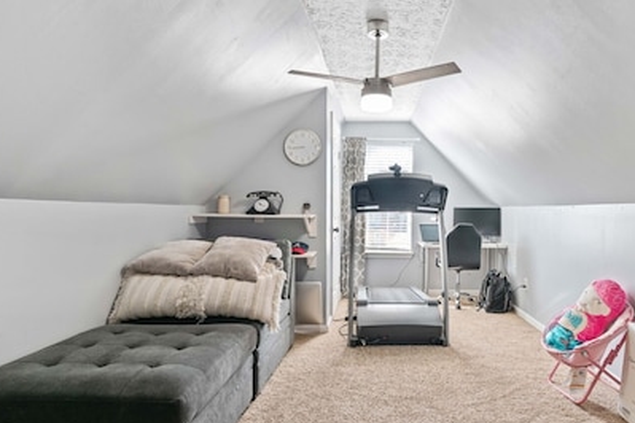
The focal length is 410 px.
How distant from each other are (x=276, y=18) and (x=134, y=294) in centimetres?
200

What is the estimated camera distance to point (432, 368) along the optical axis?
313 cm

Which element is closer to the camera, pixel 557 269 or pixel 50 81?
pixel 50 81

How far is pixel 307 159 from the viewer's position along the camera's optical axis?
440 centimetres

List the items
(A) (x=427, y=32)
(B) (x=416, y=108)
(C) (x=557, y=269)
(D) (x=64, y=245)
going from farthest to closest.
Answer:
(B) (x=416, y=108) → (C) (x=557, y=269) → (A) (x=427, y=32) → (D) (x=64, y=245)

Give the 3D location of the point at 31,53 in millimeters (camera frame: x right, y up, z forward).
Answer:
(-986, 561, 1638)

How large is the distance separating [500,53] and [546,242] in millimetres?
2376

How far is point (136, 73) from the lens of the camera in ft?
7.11

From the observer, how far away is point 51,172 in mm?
2338

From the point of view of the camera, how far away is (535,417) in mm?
2249

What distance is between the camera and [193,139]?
10.8 ft

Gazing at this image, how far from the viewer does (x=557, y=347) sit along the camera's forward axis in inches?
102

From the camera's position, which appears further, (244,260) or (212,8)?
(244,260)

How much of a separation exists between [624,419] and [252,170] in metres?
3.79

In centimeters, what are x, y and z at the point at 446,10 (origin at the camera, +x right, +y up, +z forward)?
(91, 140, 274)

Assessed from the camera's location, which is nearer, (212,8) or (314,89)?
(212,8)

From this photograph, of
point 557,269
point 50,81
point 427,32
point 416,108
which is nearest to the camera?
point 50,81

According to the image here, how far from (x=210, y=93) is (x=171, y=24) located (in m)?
0.85

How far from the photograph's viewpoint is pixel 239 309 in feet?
9.33

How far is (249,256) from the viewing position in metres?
3.06

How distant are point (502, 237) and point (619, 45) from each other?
164 inches

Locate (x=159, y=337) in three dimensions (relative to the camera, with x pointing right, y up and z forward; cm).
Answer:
(-83, -70, 243)

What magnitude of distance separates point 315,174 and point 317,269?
3.35 feet
